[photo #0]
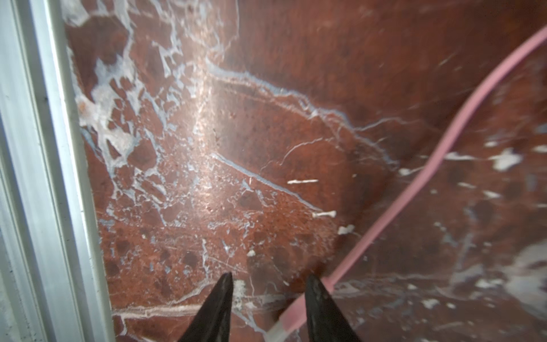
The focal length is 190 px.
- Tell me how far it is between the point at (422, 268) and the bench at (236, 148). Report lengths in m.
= 0.122
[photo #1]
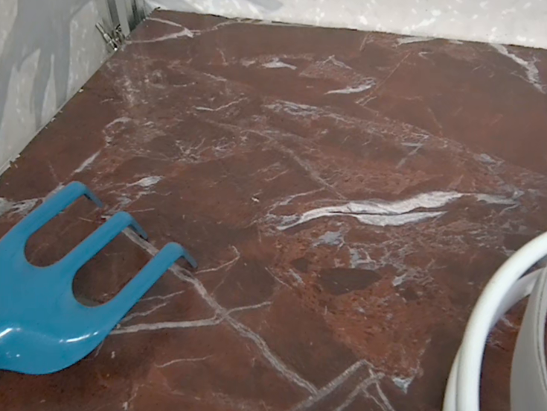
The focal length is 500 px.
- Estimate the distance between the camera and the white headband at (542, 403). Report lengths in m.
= 0.153
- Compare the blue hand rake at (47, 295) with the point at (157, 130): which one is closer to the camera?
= blue hand rake at (47, 295)
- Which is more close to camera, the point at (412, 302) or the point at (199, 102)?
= point at (412, 302)
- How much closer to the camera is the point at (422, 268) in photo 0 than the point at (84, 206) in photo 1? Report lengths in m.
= 0.158
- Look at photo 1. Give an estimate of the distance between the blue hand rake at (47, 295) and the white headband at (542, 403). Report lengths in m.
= 0.183
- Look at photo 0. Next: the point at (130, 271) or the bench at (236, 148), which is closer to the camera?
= bench at (236, 148)
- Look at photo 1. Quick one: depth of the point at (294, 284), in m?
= 0.231
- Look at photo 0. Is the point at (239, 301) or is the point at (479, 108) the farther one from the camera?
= point at (239, 301)
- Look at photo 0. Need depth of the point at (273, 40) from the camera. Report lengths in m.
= 0.089
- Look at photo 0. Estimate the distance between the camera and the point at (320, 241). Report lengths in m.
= 0.109
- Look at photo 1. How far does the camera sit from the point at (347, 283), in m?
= 0.231
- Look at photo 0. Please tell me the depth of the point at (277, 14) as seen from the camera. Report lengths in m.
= 0.087
